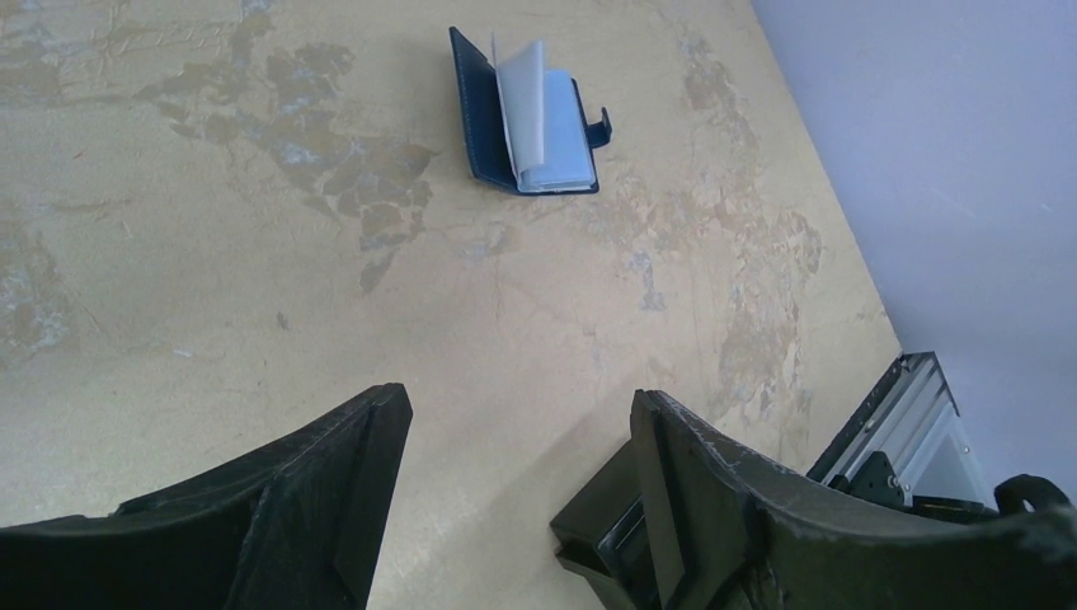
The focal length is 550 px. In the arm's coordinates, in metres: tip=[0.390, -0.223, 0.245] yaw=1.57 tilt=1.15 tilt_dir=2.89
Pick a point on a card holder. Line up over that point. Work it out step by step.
Card holder: pixel (476, 76)
Spot straight below the gripper: (352, 423)
Gap right in the image ≈ 0.051 m
Gap up in the image ≈ 0.234 m
Image right, in the arm's axes = (cos(yaw), sin(yaw)) = (cos(1.57), sin(1.57)) = (0.001, 1.000)
Image up, in the arm's axes = (-sin(yaw), cos(yaw)) = (-1.000, 0.001)
Move = gap right × image right + gap up × image up = 0.051 × (0.001, 1.000) + 0.234 × (-1.000, 0.001) = (-0.234, 0.051) m
New position = tip + move = (0.390, -0.223) + (-0.234, 0.051) = (0.156, -0.172) m
Length of the move = √((-0.234)² + 0.051²) = 0.239 m
Already lined up (within 0.02 m)? 0.239 ≥ 0.02, so no
